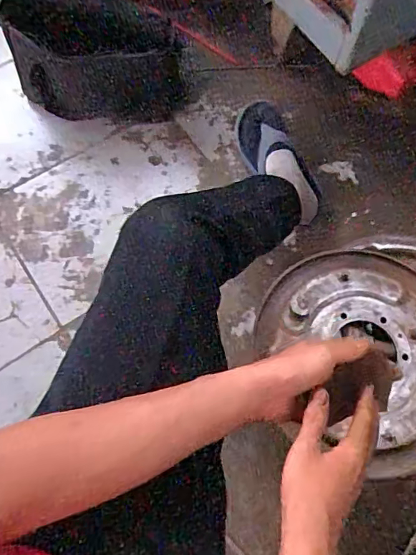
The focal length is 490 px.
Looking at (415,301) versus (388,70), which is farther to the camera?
(388,70)

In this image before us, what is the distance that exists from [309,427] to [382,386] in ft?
0.390

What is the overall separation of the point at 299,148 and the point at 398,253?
0.395 metres

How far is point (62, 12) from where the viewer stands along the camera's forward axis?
0.889 m

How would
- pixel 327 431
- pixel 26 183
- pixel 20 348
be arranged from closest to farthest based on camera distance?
pixel 327 431
pixel 20 348
pixel 26 183

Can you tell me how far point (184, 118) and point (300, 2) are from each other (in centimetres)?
30.9

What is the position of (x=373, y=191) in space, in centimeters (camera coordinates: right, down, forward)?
(35.6, -18.4, 102.5)

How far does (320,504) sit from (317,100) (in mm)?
819

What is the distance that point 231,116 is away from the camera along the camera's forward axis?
3.396 feet

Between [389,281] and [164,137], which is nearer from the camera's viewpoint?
[389,281]

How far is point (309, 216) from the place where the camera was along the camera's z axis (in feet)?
3.120

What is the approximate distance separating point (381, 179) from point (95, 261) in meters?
0.621

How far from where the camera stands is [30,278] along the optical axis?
89.5 centimetres

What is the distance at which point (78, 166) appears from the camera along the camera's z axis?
3.164 ft

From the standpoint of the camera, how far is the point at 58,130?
3.252ft

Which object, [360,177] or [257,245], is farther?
[360,177]

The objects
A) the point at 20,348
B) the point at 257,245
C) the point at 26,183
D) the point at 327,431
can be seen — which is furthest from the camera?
the point at 26,183

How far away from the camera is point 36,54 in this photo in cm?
94.8

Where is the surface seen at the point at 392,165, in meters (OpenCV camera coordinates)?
(0.399, -0.243, 1.025)

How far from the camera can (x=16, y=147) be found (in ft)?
3.145

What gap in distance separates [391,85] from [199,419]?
839 mm

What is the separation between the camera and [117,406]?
41.3 centimetres

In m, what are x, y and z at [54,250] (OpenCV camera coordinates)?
(-0.280, -0.050, 0.909)
